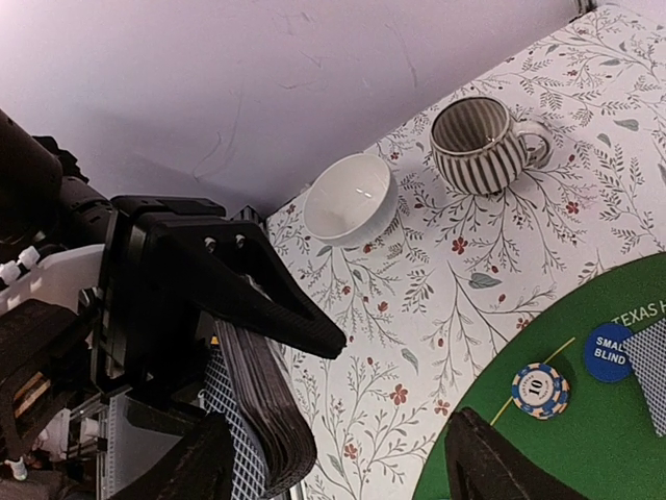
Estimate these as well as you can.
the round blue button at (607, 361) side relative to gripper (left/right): right
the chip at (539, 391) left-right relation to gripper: right
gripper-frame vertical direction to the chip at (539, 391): down
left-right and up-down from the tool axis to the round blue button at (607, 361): 21.4cm to the right, then 8.5cm down
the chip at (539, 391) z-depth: 22.6cm
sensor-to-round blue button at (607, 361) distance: 21.4cm
